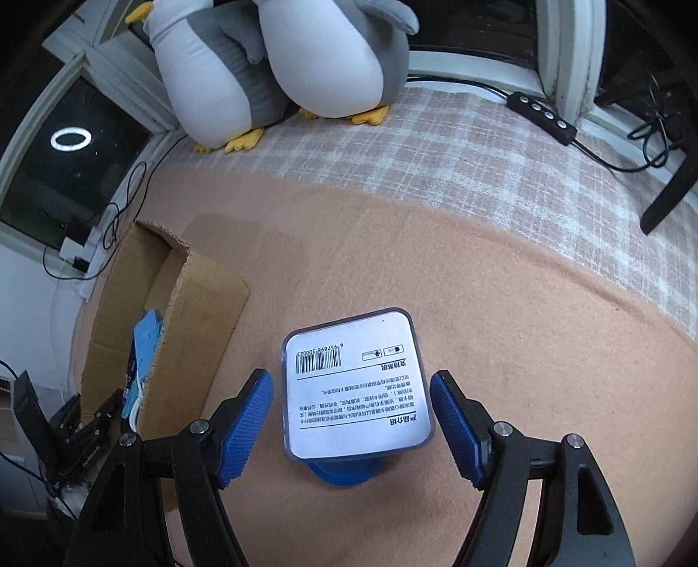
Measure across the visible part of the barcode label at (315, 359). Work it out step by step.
True size ≈ 2.3 cm
Endpoints: (295, 363), (341, 355)
Size in the image = sqrt((341 - 295)^2 + (363 - 355)^2) = 47 px
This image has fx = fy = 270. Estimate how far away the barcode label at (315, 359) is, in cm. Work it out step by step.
Distance = focal length * true size / size in the image = 270 * 2.3 / 47 = 13.2 cm
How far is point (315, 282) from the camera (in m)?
0.18
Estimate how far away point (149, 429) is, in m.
0.13
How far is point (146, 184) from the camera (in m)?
0.38
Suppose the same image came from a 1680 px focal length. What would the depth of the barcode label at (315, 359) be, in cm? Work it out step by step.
Distance = focal length * true size / size in the image = 1680 * 2.3 / 47 = 82.2 cm
